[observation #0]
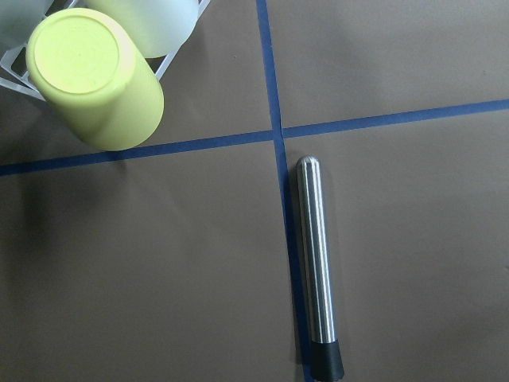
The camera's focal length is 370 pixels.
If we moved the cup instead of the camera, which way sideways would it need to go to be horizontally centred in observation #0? right
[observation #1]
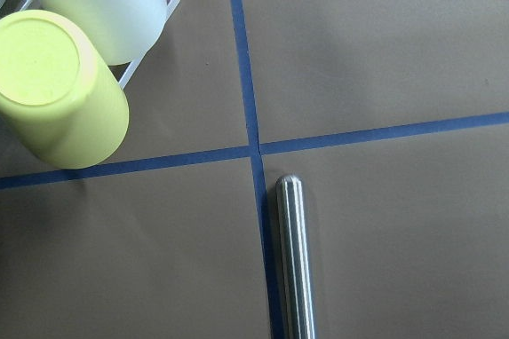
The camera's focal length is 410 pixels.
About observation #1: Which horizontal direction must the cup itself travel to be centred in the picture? right
